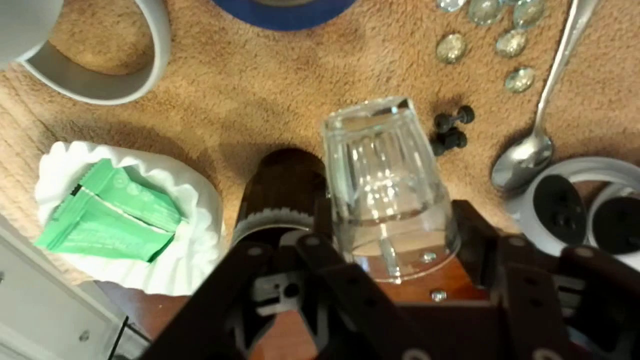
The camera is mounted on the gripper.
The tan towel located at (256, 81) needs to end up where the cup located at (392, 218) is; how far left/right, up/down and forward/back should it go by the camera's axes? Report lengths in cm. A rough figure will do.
7 cm right, 8 cm down, 11 cm back
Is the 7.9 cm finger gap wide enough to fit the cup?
yes
